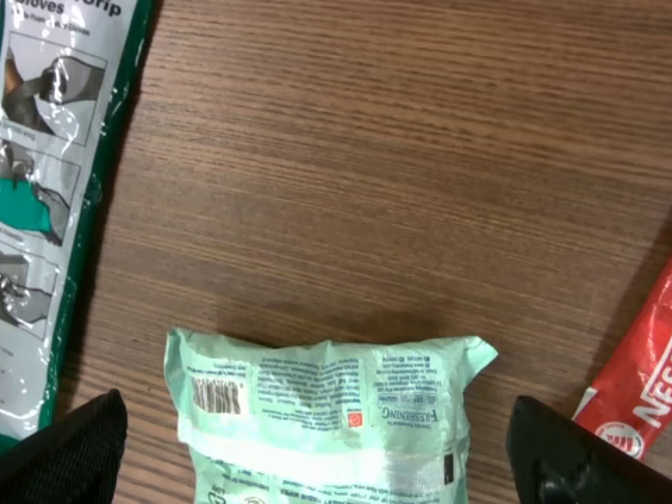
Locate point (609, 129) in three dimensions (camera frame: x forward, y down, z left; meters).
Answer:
(0.171, -0.045, -0.101)

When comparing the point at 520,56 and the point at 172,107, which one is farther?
the point at 172,107

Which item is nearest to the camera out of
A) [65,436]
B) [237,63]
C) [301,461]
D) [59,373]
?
[65,436]

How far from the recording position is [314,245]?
0.19 metres

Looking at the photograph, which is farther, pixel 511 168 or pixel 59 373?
pixel 59 373

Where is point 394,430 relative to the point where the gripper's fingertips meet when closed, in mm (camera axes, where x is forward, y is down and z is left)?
(69, 29, -25)

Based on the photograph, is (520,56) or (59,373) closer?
(520,56)

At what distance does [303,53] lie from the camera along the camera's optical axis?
188 mm

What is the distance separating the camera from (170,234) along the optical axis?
20.5 centimetres

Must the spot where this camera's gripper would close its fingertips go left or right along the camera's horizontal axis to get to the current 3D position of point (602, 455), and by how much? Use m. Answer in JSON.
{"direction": "right", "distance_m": 0.044}

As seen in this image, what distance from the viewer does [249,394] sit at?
0.17 m

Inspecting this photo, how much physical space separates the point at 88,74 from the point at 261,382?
0.15 metres

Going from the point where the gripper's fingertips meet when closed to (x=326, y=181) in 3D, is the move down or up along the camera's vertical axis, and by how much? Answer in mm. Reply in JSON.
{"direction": "up", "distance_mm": 64}

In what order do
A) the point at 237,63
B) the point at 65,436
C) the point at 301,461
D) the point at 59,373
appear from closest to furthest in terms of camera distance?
1. the point at 65,436
2. the point at 301,461
3. the point at 237,63
4. the point at 59,373

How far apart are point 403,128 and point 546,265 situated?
0.08m

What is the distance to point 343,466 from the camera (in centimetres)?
16.6

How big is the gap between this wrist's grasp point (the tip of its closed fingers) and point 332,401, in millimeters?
73

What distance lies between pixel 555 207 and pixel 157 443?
0.676 feet

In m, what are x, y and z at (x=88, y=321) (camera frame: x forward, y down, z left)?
(0.216, 0.034, 0.121)

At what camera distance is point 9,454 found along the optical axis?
65 millimetres

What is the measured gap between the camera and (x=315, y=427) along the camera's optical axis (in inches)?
6.50

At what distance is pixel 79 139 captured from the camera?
198 millimetres

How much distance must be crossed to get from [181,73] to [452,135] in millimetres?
121

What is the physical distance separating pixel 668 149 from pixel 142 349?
0.764ft

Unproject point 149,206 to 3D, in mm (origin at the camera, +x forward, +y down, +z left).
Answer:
(206, -21, 86)

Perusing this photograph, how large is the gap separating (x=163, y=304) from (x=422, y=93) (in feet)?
0.48

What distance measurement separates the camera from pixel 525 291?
181 millimetres
